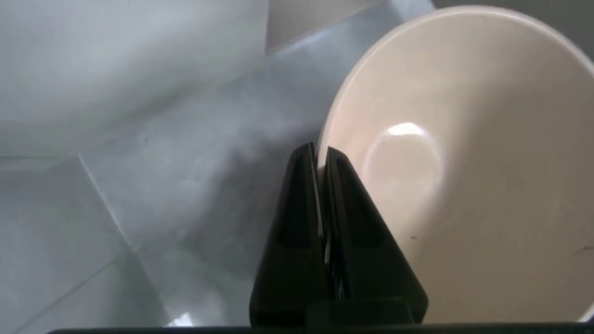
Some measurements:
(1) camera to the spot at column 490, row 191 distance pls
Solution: 16.1 cm
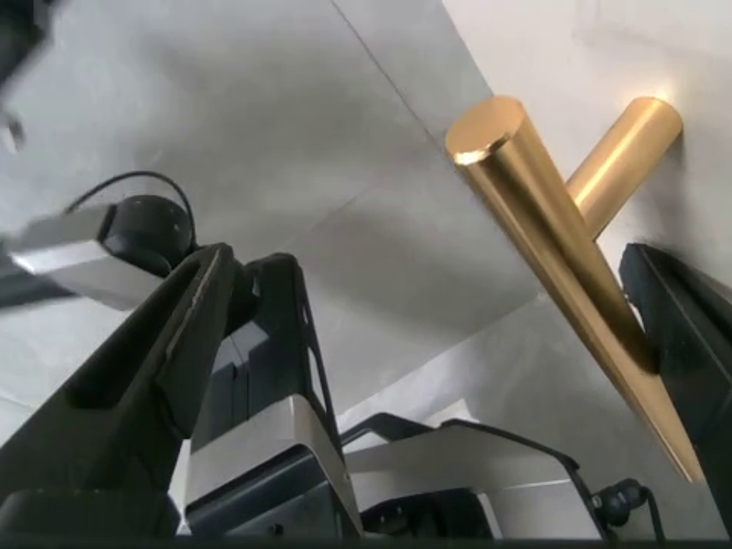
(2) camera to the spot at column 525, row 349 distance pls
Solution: 86.8 cm
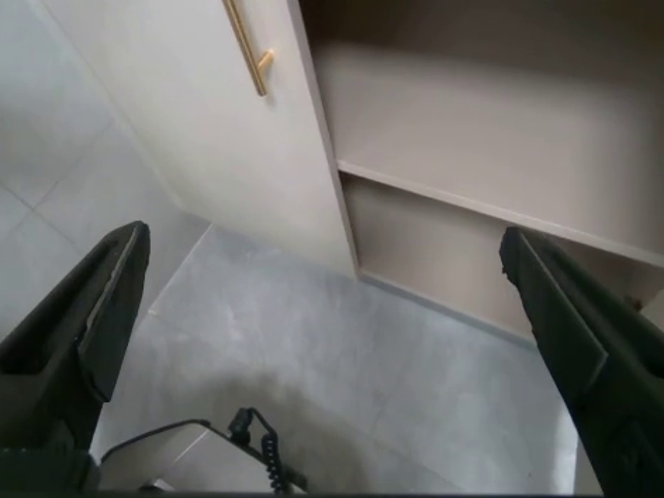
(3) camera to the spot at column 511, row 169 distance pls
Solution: 54.0 cm
